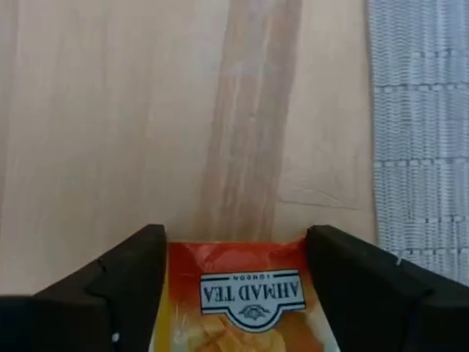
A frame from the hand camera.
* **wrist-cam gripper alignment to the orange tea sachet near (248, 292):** 0.2 centimeters to the right; 1.1 centimeters down
